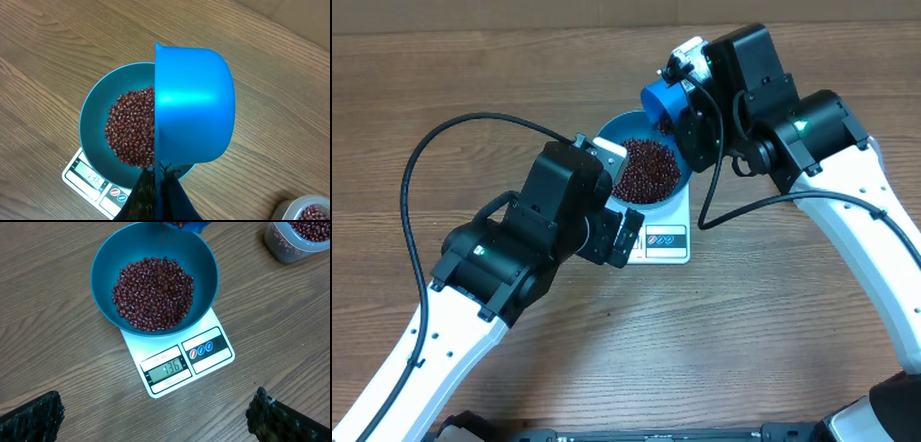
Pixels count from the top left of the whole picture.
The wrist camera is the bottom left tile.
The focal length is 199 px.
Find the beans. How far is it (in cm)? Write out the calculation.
Position in the image: (154, 293)
Opposite edges: (112, 294), (192, 294)
Apparent span = 192 − 112 = 80 px
Actual span ≈ 12.5 cm
Depth = focal length × actual span / apparent span = 199 × 12.5 / 80 = 31.1 cm
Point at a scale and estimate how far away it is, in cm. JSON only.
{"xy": [211, 354], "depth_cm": 32.1}
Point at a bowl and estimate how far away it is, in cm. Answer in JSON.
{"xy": [103, 267], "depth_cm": 28.4}
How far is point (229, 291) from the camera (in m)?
0.37
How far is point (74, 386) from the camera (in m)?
0.33
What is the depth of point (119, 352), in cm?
33.8
